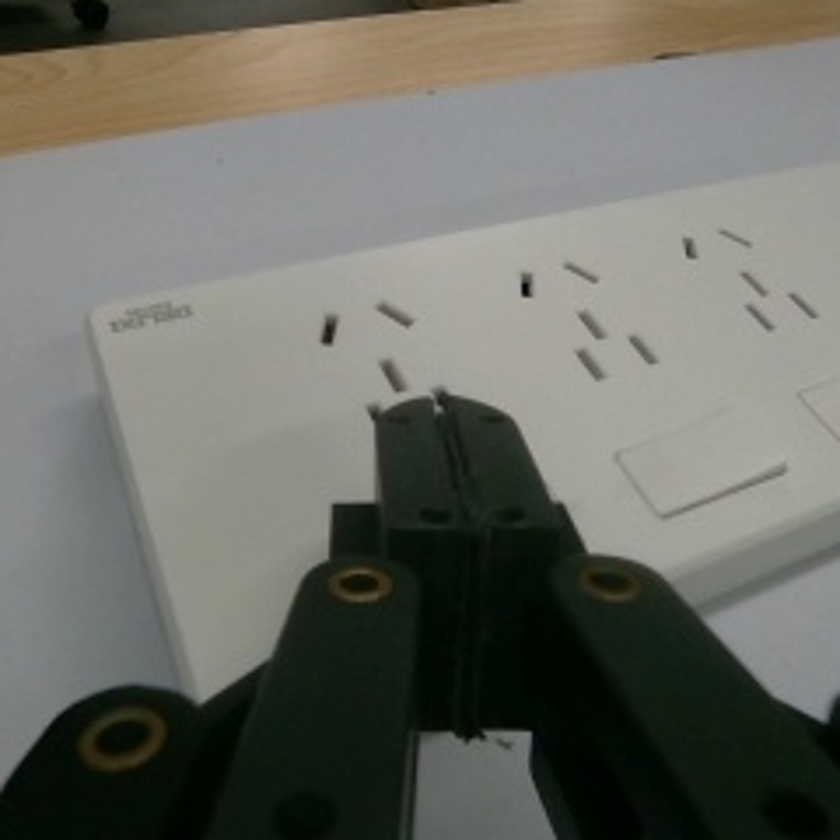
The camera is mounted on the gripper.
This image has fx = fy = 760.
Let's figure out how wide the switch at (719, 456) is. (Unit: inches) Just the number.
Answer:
0.5
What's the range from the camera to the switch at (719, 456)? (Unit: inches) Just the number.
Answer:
5.3
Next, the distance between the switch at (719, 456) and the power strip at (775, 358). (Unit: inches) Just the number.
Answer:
1.3
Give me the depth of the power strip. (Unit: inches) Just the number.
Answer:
6.0
